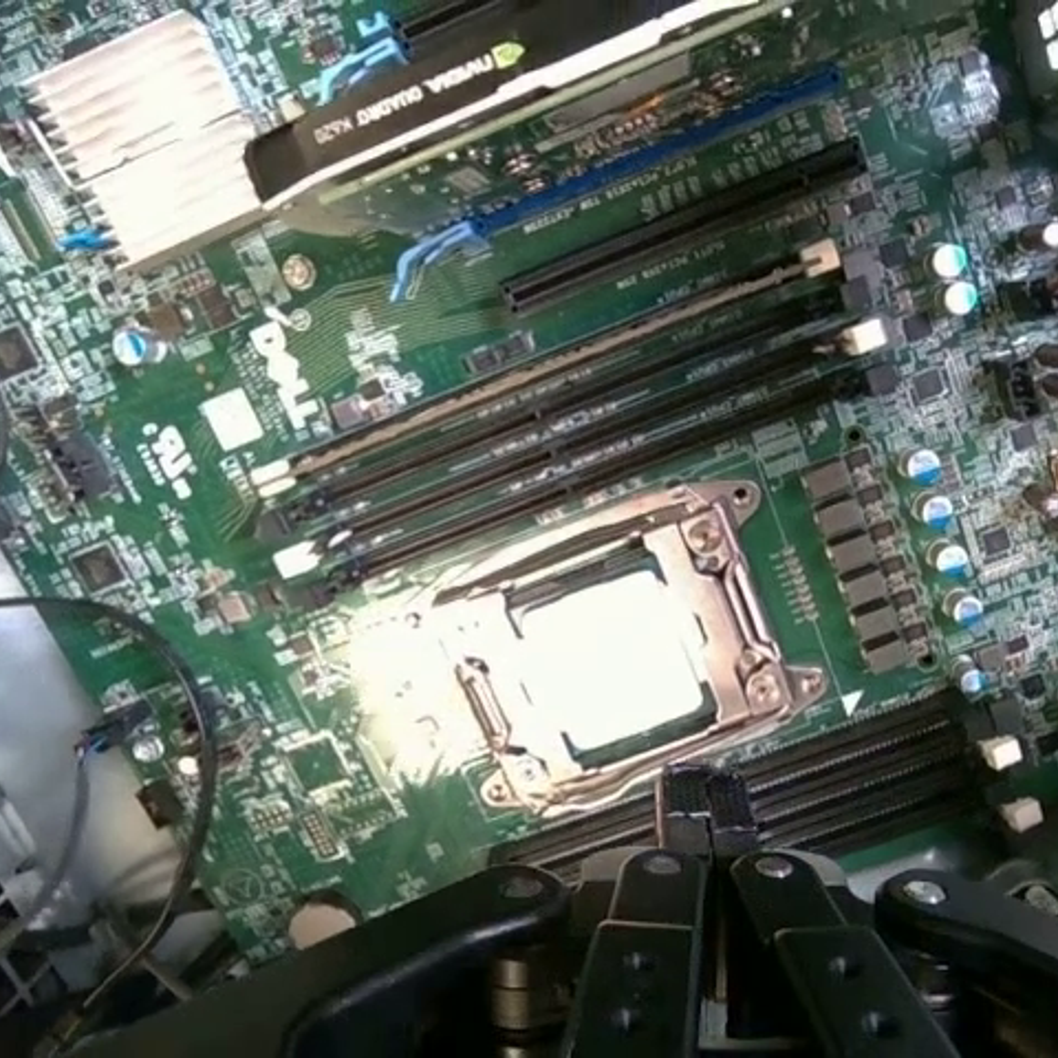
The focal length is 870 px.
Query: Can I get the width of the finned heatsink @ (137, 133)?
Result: 4.3 cm
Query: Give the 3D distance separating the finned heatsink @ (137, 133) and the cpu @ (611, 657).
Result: 16.7 cm
